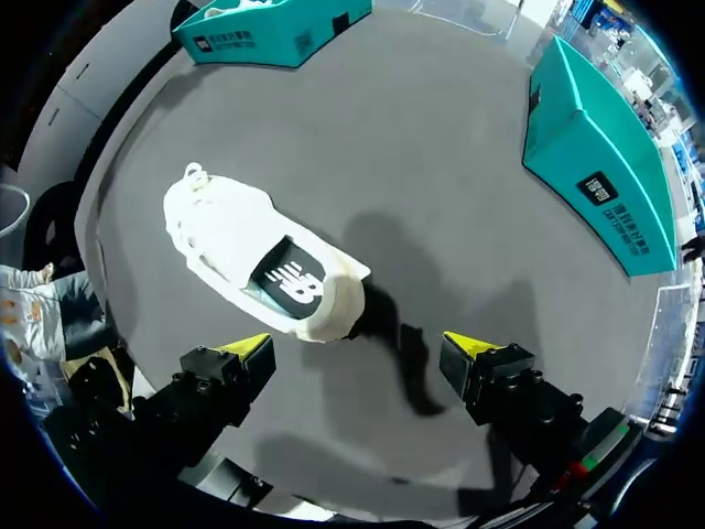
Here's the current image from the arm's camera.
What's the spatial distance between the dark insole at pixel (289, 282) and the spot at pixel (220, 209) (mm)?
Roughly 91 mm.
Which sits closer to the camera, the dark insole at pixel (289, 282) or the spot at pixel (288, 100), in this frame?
The dark insole at pixel (289, 282).
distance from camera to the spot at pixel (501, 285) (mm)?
Roughly 240 mm.
